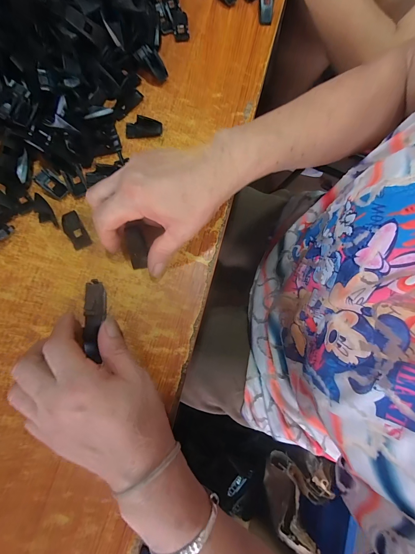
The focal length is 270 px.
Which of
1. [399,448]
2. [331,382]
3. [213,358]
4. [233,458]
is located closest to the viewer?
[399,448]

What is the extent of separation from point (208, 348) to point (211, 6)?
1.526 feet

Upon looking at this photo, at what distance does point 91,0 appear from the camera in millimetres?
296

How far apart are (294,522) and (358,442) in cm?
50.4

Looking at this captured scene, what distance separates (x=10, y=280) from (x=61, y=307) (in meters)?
0.063

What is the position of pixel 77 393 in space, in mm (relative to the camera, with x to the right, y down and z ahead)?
(-91, 81, 191)

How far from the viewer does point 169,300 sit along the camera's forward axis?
0.279 m

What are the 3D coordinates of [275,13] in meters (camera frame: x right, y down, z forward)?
(0.088, -0.338, 0.351)

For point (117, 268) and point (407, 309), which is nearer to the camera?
point (407, 309)

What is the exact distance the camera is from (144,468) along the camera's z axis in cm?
19.1

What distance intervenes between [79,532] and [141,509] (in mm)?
96

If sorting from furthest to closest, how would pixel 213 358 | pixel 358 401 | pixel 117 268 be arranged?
pixel 213 358, pixel 117 268, pixel 358 401

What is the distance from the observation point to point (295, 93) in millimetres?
545

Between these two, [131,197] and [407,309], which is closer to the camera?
[407,309]

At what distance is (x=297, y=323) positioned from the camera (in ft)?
0.954

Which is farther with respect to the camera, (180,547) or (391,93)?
(391,93)

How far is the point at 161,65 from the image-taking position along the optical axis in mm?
327

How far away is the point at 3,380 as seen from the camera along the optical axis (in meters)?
0.261

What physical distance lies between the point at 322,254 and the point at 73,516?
32.2cm

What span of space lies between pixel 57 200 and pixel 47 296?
0.348 feet

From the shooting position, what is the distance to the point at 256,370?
391mm

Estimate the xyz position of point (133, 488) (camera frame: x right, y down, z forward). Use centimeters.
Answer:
(-5.1, 14.6, 18.9)

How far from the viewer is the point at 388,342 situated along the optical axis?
190 millimetres
